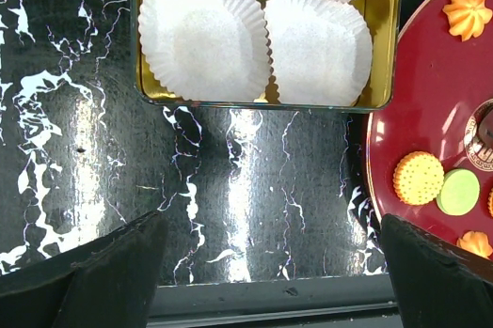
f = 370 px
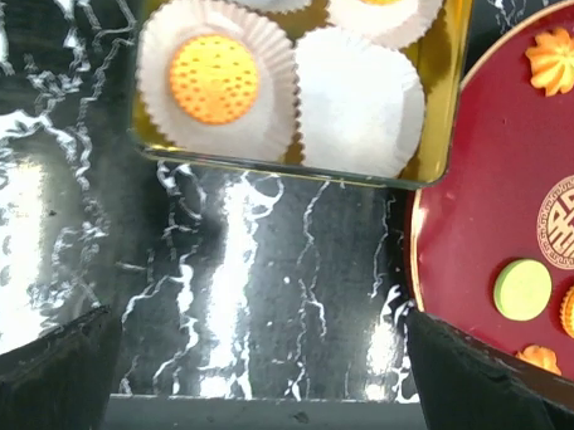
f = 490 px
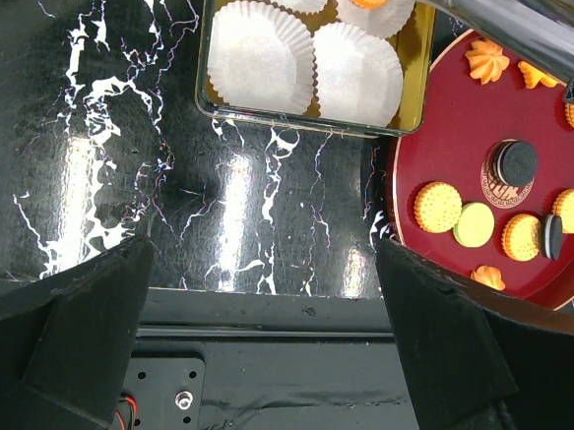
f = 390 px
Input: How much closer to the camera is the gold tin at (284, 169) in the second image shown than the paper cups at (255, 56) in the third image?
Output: 50 millimetres
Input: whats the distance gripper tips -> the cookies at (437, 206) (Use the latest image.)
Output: 259 millimetres
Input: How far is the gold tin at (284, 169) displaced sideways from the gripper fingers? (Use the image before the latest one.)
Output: 7 millimetres to the right
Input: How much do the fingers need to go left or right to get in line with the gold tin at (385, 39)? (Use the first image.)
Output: 76 millimetres to the right
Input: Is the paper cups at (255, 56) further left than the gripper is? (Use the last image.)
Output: yes
